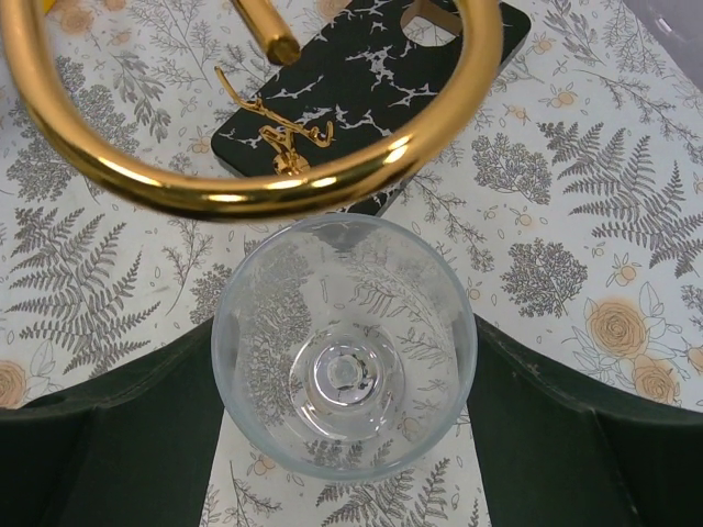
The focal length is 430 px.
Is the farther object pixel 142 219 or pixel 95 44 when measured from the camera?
pixel 95 44

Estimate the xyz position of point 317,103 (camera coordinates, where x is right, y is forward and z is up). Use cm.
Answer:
(-2.7, 33.7, 12.9)

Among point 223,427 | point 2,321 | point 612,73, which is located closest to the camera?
point 223,427

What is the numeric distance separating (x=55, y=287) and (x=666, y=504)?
365 mm

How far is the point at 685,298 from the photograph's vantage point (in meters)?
0.304

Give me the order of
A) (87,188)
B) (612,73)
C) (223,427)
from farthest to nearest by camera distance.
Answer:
1. (612,73)
2. (87,188)
3. (223,427)

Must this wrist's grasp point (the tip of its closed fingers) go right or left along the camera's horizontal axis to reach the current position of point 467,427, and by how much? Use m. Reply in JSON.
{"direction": "right", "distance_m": 0.076}

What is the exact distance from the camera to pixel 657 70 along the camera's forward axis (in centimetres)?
36.8

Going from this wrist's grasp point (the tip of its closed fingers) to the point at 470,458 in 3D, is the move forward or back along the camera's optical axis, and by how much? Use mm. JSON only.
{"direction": "forward", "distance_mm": 123}

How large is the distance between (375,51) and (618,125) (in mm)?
210

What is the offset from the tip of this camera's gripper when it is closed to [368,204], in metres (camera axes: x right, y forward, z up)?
(0.013, 0.159, 0.064)

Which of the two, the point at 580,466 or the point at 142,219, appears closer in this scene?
the point at 580,466

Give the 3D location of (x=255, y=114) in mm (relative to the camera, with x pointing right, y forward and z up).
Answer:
(-75, 335, 119)

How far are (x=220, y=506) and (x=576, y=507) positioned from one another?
0.252 m

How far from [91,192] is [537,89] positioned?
1.231ft

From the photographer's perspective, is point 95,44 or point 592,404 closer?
point 592,404

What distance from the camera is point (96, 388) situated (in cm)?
8.3

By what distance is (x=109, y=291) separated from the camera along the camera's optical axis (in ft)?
1.020

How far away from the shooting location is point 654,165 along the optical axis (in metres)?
0.338

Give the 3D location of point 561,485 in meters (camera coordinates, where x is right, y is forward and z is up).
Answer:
(0.036, 0.074, -0.038)

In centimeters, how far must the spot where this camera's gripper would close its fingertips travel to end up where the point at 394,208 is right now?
19.4

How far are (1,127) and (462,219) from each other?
388 millimetres

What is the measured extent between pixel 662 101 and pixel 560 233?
159 millimetres

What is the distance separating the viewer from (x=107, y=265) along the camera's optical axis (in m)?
0.317

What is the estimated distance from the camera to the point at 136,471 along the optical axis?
0.078m

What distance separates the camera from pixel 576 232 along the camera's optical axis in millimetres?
321

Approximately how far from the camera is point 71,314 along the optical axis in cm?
30.6
